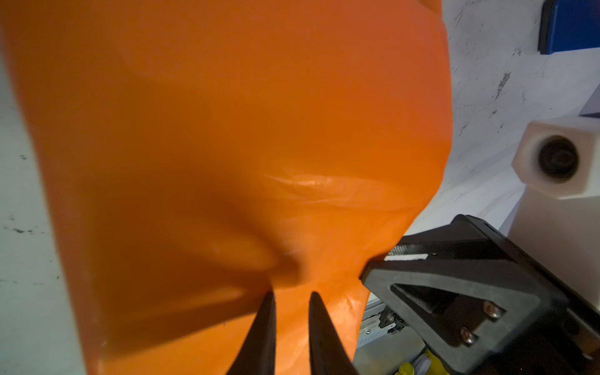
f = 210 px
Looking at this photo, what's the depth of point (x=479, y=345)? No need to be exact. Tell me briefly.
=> The z-distance from the camera to point (x=479, y=345) is 11 cm.
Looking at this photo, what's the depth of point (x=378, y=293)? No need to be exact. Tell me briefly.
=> The z-distance from the camera to point (x=378, y=293) is 13 cm.
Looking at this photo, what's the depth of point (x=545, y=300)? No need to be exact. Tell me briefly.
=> The z-distance from the camera to point (x=545, y=300) is 10 cm.
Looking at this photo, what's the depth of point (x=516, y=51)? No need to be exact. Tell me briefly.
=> The z-distance from the camera to point (x=516, y=51) is 23 cm.
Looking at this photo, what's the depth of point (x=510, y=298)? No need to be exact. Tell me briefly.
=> The z-distance from the camera to point (x=510, y=298) is 10 cm.
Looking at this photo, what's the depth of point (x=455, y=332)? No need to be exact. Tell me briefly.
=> The z-distance from the camera to point (x=455, y=332) is 12 cm.
